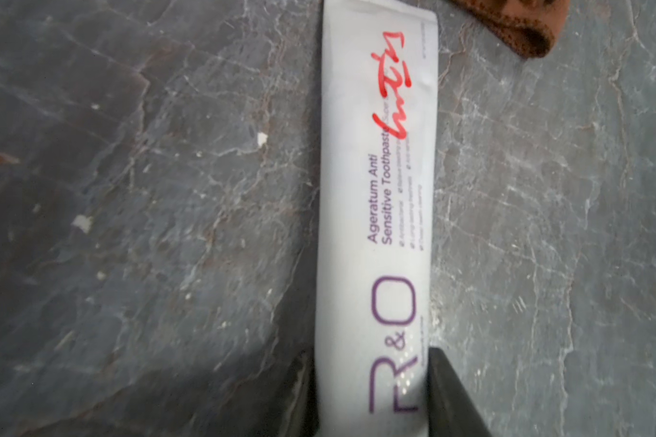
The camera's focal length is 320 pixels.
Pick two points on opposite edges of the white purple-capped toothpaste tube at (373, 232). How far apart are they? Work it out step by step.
Actual span ≈ 3.4 cm
Endpoints: (319, 232), (431, 234)
Span in the image = sqrt((431 - 319)^2 + (234 - 232)^2) = 112 px
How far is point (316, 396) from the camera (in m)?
0.089
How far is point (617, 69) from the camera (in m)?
0.188
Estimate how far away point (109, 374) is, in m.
0.083
